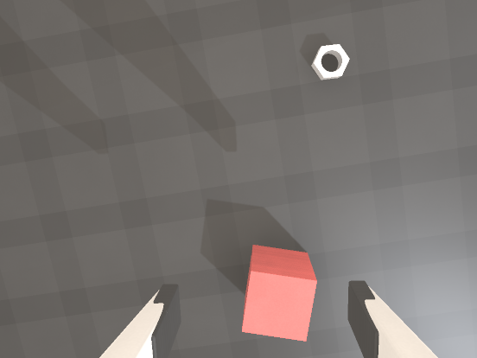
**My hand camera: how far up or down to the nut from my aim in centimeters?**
9.9 cm up

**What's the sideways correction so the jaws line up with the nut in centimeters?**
3.9 cm to the right

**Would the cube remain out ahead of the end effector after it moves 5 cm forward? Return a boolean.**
false

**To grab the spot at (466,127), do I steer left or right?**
right

